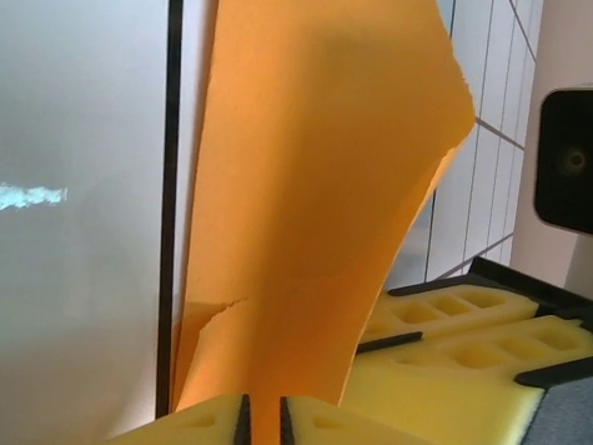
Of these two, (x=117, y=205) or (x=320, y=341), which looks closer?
(x=117, y=205)

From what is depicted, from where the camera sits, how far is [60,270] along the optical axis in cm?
7.5

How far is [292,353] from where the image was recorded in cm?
11.3

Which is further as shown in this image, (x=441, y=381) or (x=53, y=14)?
(x=441, y=381)

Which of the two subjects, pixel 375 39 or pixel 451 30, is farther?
pixel 451 30

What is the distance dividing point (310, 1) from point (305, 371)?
8.5cm

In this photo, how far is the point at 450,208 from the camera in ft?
1.001

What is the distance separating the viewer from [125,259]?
0.286ft

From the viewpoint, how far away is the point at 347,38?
0.400 feet

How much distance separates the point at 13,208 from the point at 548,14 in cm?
69.1

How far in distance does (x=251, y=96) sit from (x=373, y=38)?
0.037 meters

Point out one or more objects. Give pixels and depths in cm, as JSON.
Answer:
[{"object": "paper", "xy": [323, 160], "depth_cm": 12.0}]

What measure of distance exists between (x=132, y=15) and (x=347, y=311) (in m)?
0.073

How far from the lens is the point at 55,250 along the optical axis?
7.4 centimetres

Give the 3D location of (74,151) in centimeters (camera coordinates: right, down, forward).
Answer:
(-3.5, -1.1, 7.6)

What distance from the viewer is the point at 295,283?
0.117m

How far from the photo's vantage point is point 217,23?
0.329 ft

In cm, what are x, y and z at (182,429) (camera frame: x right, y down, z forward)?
(-1.8, 3.2, 7.4)
